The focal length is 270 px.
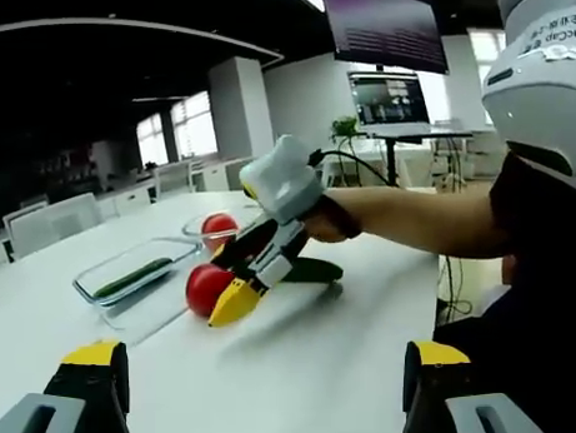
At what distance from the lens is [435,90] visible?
134.94 inches

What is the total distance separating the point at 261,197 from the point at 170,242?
239 millimetres

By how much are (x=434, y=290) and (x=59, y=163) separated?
4122mm

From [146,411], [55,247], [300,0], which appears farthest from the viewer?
[300,0]

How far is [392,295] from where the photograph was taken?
284 mm

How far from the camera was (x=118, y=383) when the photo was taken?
6.7 cm

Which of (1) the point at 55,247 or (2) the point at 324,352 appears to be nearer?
(2) the point at 324,352

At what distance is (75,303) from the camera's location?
1.096ft

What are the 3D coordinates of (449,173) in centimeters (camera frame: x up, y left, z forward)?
(64.0, -247.4, 343.2)

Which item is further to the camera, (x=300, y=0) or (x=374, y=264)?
(x=300, y=0)

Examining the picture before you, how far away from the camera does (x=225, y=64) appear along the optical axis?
3.860 m

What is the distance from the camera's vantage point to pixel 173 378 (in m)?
0.199

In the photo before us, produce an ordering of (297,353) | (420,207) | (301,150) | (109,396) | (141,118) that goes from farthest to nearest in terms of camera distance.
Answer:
(141,118)
(420,207)
(301,150)
(297,353)
(109,396)

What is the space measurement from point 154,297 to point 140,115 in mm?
4566

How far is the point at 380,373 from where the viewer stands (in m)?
0.182

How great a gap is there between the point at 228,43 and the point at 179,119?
71.61 inches

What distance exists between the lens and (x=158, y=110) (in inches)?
162.08

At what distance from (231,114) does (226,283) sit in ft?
14.193

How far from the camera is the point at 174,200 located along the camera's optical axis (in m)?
1.212

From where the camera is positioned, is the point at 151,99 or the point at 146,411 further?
the point at 151,99

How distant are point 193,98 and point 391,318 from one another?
5217 millimetres

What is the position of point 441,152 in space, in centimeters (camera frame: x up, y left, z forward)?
(94.5, -232.7, 338.1)

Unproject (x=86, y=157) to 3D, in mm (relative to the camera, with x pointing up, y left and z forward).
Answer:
(879, 2929, 2957)
